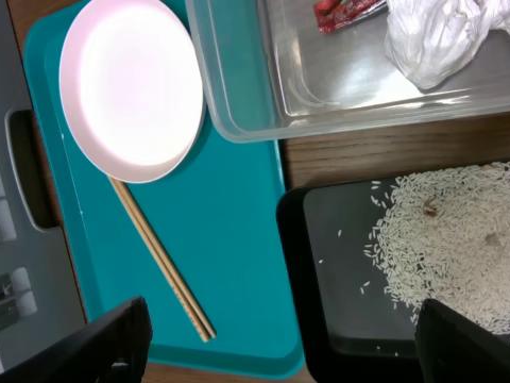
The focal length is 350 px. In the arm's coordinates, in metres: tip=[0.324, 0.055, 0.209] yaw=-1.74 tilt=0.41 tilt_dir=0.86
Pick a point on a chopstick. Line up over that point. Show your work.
Chopstick: at (193, 310)
Where the gripper would land: (371, 180)
Offset right in the image ≈ -0.186 m
Offset up in the image ≈ -0.163 m
Image right, in the arm's axes = (cos(yaw), sin(yaw)) = (cos(-1.74), sin(-1.74)) = (-0.168, -0.986)
Image up, in the arm's axes = (-sin(yaw), cos(yaw)) = (0.986, -0.168)
Move = offset right × image right + offset up × image up = -0.186 × (-0.168, -0.986) + (-0.163) × (0.986, -0.168) = (-0.129, 0.211) m
New position = tip + move = (0.324, 0.055) + (-0.129, 0.211) = (0.195, 0.266) m
Distance to move = √((-0.129)² + 0.211²) = 0.247 m
Lined up to begin with (within 0.02 m)? 0.247 ≥ 0.02, so no
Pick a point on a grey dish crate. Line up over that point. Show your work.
Grey dish crate: at (12, 296)
Where the gripper would land: (371, 180)
Offset right in the image ≈ -0.394 m
Offset up in the image ≈ -0.157 m
Image right, in the arm's axes = (cos(yaw), sin(yaw)) = (cos(-1.74), sin(-1.74)) = (-0.168, -0.986)
Image up, in the arm's axes = (-sin(yaw), cos(yaw)) = (0.986, -0.168)
Move = offset right × image right + offset up × image up = -0.394 × (-0.168, -0.986) + (-0.157) × (0.986, -0.168) = (-0.089, 0.415) m
New position = tip + move = (0.324, 0.055) + (-0.089, 0.415) = (0.235, 0.470) m
Distance to move = √((-0.089)² + 0.415²) = 0.424 m
Lined up to begin with (within 0.02 m)? 0.424 ≥ 0.02, so no
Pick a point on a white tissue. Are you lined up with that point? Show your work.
White tissue: at (439, 28)
Where the gripper would land: (371, 180)
Offset right in the image ≈ 0.040 m
Offset up in the image ≈ 0.106 m
Image right, in the arm's axes = (cos(yaw), sin(yaw)) = (cos(-1.74), sin(-1.74)) = (-0.168, -0.986)
Image up, in the arm's axes = (-sin(yaw), cos(yaw)) = (0.986, -0.168)
Move = offset right × image right + offset up × image up = 0.040 × (-0.168, -0.986) + 0.106 × (0.986, -0.168) = (0.098, -0.057) m
New position = tip + move = (0.324, 0.055) + (0.098, -0.057) = (0.422, -0.002) m
Distance to move = √(0.098² + (-0.057)²) = 0.113 m
Lined up (within 0.02 m)? 0.113 ≥ 0.02, so no
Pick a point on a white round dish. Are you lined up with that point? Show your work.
White round dish: at (132, 97)
Where the gripper would land: (371, 180)
Offset right in the image ≈ -0.253 m
Offset up in the image ≈ 0.070 m
Image right, in the arm's axes = (cos(yaw), sin(yaw)) = (cos(-1.74), sin(-1.74)) = (-0.168, -0.986)
Image up, in the arm's axes = (-sin(yaw), cos(yaw)) = (0.986, -0.168)
Move = offset right × image right + offset up × image up = -0.253 × (-0.168, -0.986) + 0.070 × (0.986, -0.168) = (0.112, 0.238) m
New position = tip + move = (0.324, 0.055) + (0.112, 0.238) = (0.436, 0.293) m
Distance to move = √(0.112² + 0.238²) = 0.263 m
Lined up (within 0.02 m)? 0.263 ≥ 0.02, so no
